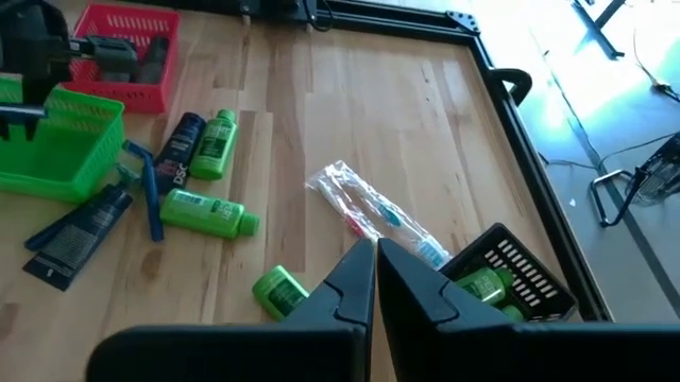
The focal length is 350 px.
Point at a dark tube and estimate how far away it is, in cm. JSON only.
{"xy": [55, 265], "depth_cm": 31.4}
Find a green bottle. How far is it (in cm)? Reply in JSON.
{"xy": [216, 216], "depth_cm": 35.3}
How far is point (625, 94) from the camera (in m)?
2.279
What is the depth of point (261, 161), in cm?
43.0
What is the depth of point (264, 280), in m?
0.327
